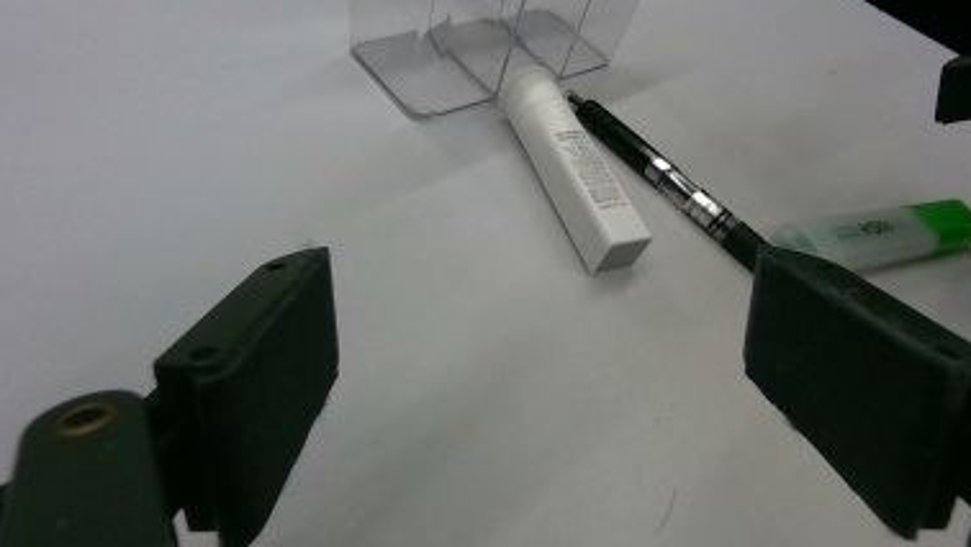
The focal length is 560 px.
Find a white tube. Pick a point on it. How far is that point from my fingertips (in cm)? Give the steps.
Where the fingertips would meet: at (545, 276), depth ≈ 11.4 cm
White tube: at (604, 229), depth ≈ 18.8 cm
Ahead = object depth - fingertip depth = 18.8 - 11.4 = 7.4 cm
Right of the fingertips ≈ 2.6 cm
Down from the fingertips ≈ -1.1 cm
Straight-line distance = √(ahead² + right² + down²) = √(7.4² + 2.6² + (-1.1)²) = 7.9 cm
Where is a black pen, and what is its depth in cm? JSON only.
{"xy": [735, 234], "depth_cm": 22.0}
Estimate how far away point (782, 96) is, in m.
0.323
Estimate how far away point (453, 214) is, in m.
0.203
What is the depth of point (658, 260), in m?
0.213
